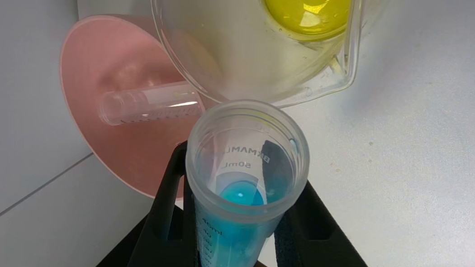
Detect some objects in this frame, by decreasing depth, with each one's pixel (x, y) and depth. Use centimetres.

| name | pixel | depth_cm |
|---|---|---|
| pink plastic cup | [101, 54] | 24.2 |
| clear plastic beaker | [228, 50] | 23.3 |

